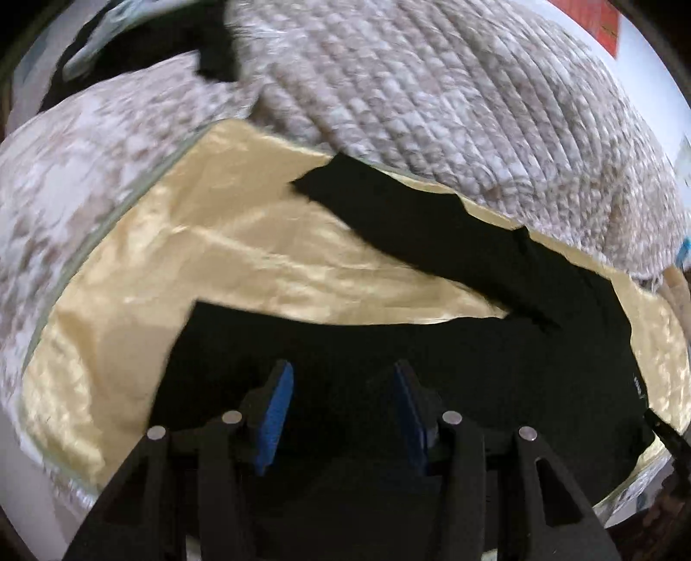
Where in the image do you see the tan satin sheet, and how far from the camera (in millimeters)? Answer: [259, 268], 208 millimeters
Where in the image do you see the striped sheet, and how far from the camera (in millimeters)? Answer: not in frame
